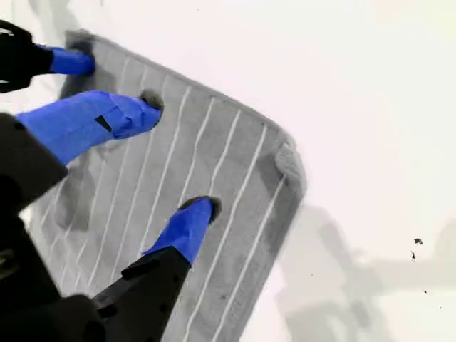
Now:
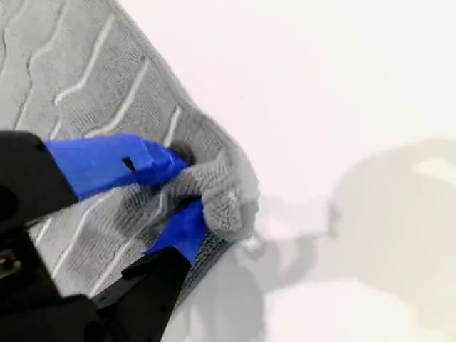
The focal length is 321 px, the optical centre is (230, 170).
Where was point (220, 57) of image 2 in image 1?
[291, 90]
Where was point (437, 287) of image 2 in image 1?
out of view
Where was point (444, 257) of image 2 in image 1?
out of view
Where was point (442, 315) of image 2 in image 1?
out of view
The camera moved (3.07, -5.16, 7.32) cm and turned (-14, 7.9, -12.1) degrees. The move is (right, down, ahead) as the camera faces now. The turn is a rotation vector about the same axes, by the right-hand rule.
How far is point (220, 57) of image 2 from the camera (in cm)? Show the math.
Same point in image 1: (291, 90)
Lens distortion: small
Without the rotation = (291, 90) rotated by (14, -7.9, 12.1) degrees = (275, 14)
Shift in x = 275 - 220 = 55 px
Pixels from centre = 275 - 230 = 45 px
Depth = (focal length * move right - pixels from centre * move ahead) / shift = (321 * 3.07 - 45 * 7.32) / 55 = (985.47 - 329.4) / 55 = 656.07 / 55 = 11.9 cm
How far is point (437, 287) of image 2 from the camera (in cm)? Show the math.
Same point in image 1: out of view, so can't triangulate
Depth by eye: about 10.1 cm
